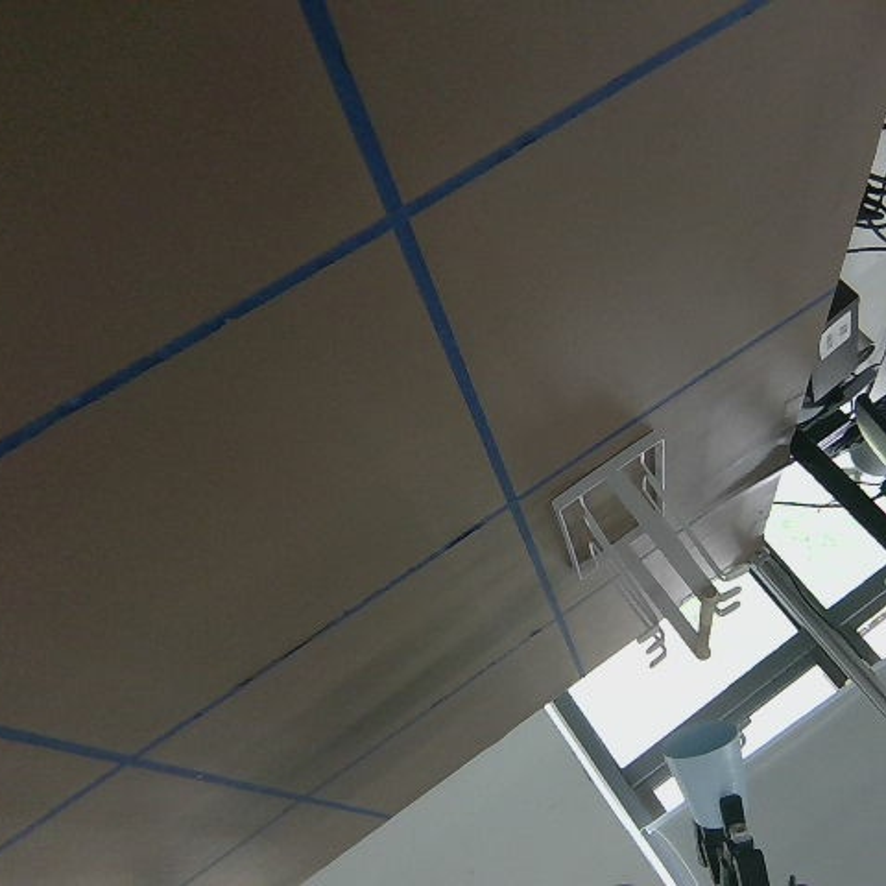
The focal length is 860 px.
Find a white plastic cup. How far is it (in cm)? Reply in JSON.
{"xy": [704, 752], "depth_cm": 86.0}
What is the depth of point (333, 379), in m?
0.521
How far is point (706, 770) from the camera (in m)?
0.859
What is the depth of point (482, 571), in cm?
88.5
